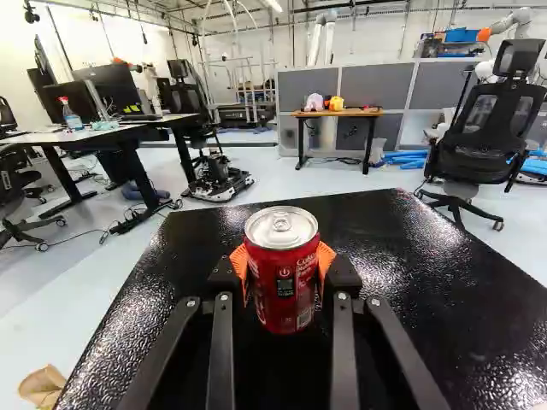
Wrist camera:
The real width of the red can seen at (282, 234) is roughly 4.7 cm.
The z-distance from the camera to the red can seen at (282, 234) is 14.5 cm.
